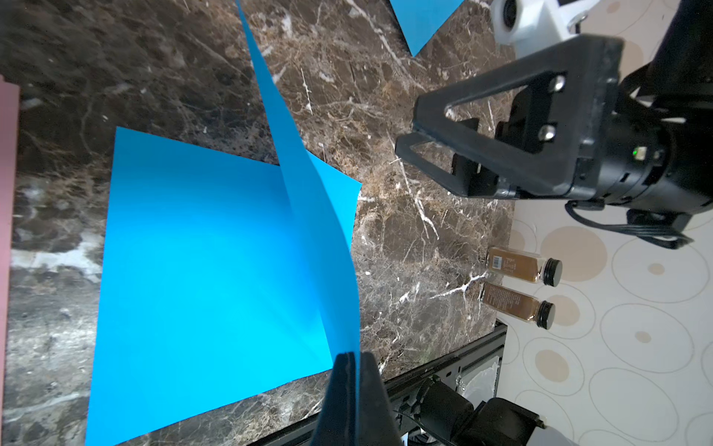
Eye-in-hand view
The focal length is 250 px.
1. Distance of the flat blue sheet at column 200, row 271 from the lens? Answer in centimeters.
18.5 cm
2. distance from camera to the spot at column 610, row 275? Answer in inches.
18.2 in
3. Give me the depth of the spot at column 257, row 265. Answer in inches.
8.3 in
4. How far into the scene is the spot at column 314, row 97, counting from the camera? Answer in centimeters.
22.3 cm
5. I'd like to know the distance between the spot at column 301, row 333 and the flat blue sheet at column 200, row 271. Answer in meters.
0.110 m
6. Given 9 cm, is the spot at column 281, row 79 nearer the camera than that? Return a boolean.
false
